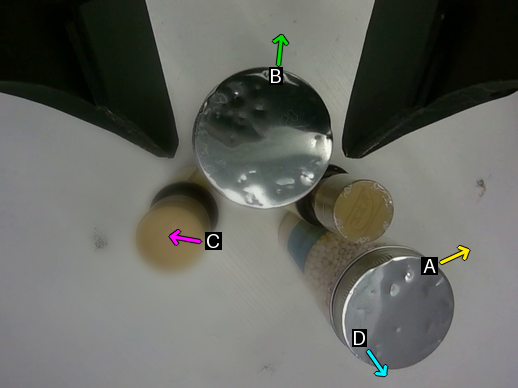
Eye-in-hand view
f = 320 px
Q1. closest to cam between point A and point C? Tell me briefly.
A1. Going with point C.

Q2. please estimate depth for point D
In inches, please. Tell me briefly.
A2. Approximately 12.6 inches.

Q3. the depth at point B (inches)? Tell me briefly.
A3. It's 10.3 inches away.

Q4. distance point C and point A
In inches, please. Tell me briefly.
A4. Close to 12.0 inches.

